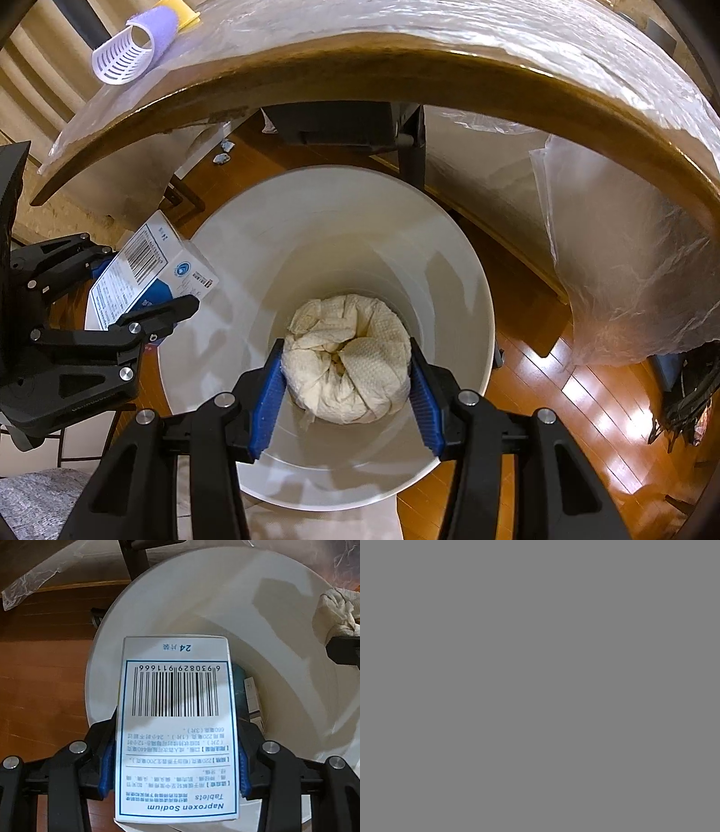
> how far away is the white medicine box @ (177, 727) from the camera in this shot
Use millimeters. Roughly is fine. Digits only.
79
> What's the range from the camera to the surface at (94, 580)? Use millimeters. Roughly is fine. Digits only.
644
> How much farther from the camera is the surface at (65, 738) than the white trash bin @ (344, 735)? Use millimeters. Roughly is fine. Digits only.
616
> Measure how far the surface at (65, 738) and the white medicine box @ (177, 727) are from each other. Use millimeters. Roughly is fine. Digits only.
870
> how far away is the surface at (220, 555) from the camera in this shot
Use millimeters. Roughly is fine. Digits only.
189
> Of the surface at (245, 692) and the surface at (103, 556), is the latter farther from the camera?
Yes
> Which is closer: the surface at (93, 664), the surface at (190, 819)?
surface at (190, 819)
